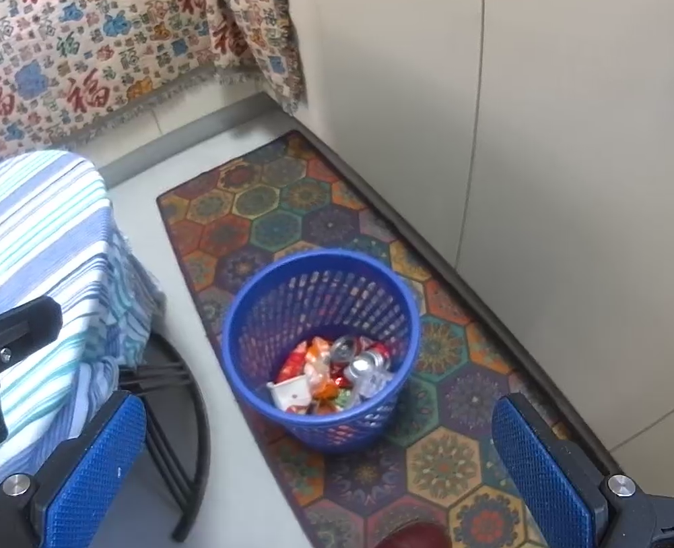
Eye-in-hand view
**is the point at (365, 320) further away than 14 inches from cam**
Yes.

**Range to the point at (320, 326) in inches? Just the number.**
26.8

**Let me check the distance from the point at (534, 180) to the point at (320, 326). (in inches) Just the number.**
16.1

